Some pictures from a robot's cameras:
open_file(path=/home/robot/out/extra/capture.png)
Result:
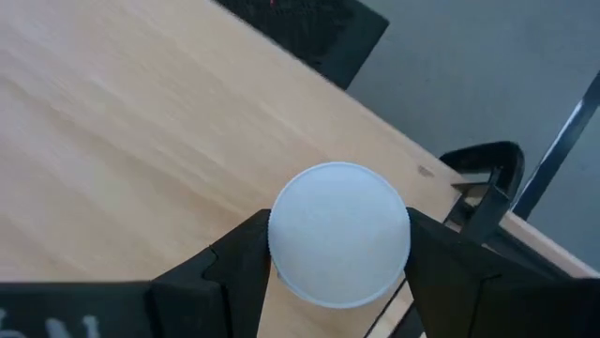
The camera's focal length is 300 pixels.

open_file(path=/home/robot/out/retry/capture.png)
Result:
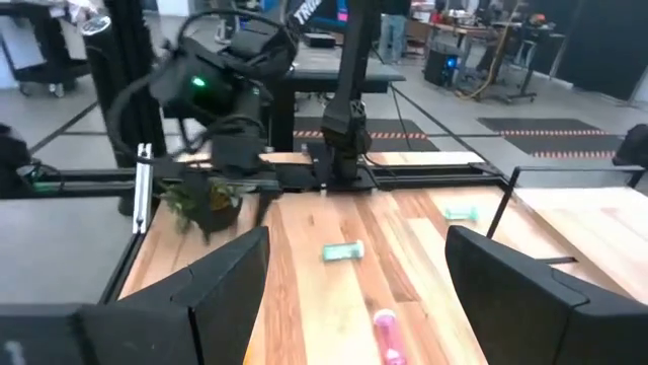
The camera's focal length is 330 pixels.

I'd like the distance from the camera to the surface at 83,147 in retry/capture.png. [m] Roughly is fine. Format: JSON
{"value_m": 2.63}
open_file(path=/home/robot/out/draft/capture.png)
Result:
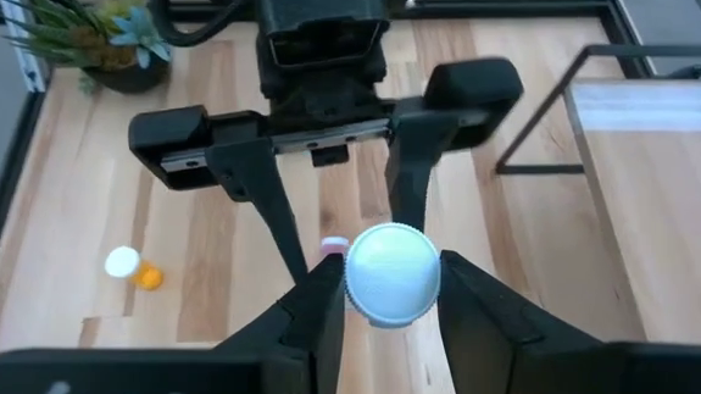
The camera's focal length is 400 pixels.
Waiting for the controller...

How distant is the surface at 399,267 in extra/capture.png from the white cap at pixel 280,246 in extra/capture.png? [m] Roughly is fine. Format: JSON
{"value_m": 0.04}
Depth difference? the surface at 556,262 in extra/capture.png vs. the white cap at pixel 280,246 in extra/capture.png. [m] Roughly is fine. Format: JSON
{"value_m": 0.20}
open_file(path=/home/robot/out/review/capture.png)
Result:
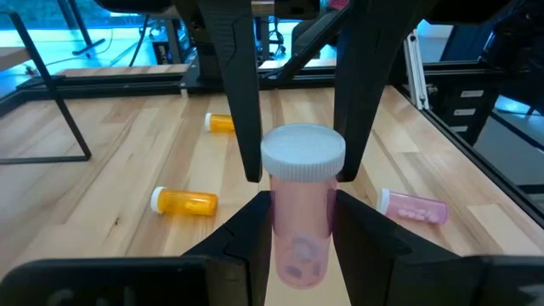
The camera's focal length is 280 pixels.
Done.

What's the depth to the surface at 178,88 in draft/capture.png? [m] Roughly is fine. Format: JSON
{"value_m": 0.48}
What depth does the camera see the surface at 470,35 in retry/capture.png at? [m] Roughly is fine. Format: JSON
{"value_m": 4.61}
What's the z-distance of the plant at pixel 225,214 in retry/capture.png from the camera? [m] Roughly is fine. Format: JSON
{"value_m": 0.52}
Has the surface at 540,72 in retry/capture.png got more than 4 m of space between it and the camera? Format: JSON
{"value": true}
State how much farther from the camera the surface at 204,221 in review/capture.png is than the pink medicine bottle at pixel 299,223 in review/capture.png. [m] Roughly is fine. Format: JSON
{"value_m": 0.19}
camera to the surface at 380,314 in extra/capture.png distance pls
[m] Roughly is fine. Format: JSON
{"value_m": 0.15}
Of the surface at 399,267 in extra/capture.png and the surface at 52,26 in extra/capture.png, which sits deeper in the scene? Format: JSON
{"value": "surface at 52,26 in extra/capture.png"}
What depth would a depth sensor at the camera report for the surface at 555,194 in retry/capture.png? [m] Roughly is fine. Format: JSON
{"value_m": 0.44}
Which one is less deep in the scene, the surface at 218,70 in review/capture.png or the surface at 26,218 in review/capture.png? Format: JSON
{"value": "surface at 26,218 in review/capture.png"}
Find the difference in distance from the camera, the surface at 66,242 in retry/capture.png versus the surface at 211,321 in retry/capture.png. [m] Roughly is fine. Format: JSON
{"value_m": 0.46}
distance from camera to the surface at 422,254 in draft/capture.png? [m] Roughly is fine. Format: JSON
{"value_m": 0.10}
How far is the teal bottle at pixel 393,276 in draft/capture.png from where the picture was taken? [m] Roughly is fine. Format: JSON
{"value_m": 0.10}
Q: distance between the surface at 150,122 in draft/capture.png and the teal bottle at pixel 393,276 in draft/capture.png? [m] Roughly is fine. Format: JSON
{"value_m": 0.13}
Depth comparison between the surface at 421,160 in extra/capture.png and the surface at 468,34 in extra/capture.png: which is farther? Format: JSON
{"value": "surface at 468,34 in extra/capture.png"}
